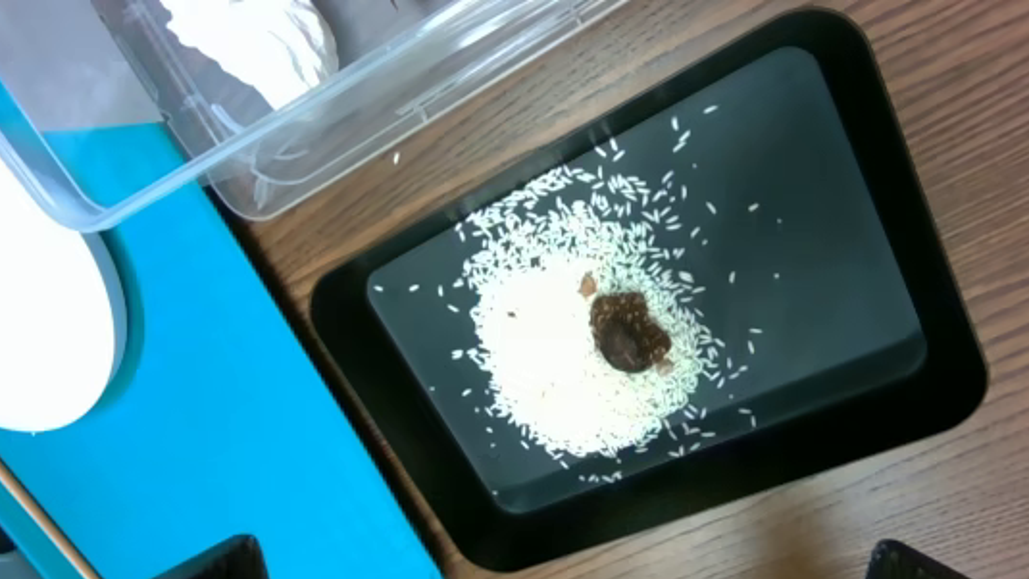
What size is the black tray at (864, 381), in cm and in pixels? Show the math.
Actual size: about 28.5 cm
Edges: (408, 470), (920, 192)
Size in pixels = sqrt((920 - 408)^2 + (470 - 192)^2) = 583 px
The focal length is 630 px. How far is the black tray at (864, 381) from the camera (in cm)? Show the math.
Depth = focal length * actual size / size in pixels = 630 * 28.5 / 583 = 30.8 cm
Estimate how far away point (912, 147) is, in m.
0.270
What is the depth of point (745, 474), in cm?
32.2
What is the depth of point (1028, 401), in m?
0.298
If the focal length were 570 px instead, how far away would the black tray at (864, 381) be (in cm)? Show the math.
Depth = focal length * actual size / size in pixels = 570 * 28.5 / 583 = 27.9 cm
